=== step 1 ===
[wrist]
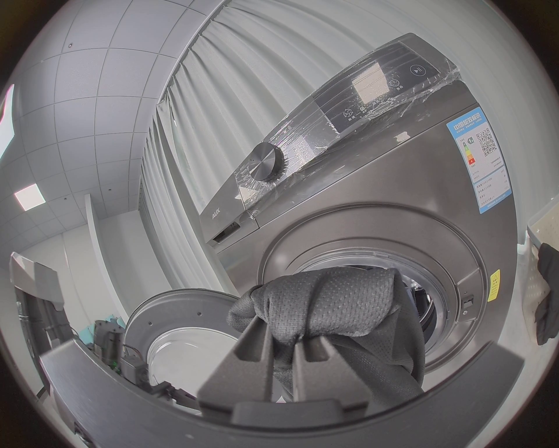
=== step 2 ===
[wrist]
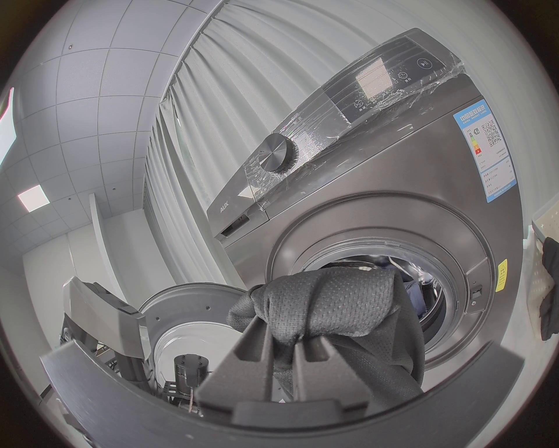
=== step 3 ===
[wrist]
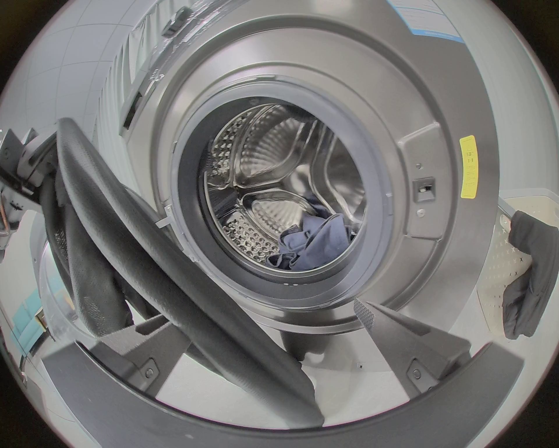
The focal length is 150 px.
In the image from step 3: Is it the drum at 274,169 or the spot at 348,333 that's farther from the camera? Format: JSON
{"result": "drum at 274,169"}
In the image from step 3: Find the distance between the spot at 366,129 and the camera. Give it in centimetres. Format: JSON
{"result_cm": 10.2}
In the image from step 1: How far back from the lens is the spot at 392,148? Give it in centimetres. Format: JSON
{"result_cm": 13.4}
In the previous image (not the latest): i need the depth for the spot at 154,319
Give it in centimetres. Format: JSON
{"result_cm": 24.4}
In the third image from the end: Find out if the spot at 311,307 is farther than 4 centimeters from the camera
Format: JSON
{"result": true}
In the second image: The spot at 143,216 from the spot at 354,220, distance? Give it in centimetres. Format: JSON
{"result_cm": 446.9}
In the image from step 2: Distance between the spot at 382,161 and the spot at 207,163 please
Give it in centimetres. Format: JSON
{"result_cm": 134.6}
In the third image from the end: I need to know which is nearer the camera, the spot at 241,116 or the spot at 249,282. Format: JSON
{"result": "spot at 249,282"}
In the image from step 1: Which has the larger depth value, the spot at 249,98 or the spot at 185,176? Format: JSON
{"result": "spot at 185,176"}
